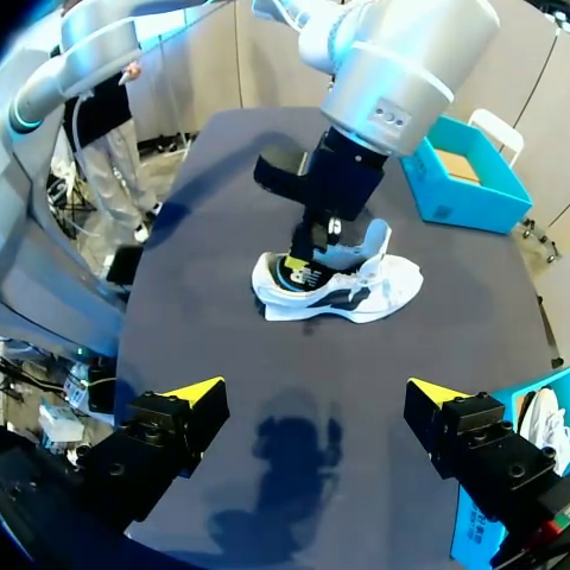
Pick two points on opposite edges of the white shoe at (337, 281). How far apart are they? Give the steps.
Physical size ≈ 25.3 cm
Edges: (264, 303), (408, 260)
Apparent size = √((408 − 264)² + (303 − 260)²) = 150 px
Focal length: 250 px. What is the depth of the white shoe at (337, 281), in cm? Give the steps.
Distance = focal length × physical size / apparent size = 250 × 25.3 / 150 = 42.2 cm
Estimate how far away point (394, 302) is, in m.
0.401
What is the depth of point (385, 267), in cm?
38.7
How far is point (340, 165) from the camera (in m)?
0.200
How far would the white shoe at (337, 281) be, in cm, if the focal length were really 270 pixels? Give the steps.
Distance = focal length × physical size / apparent size = 270 × 25.3 / 150 = 45.5 cm
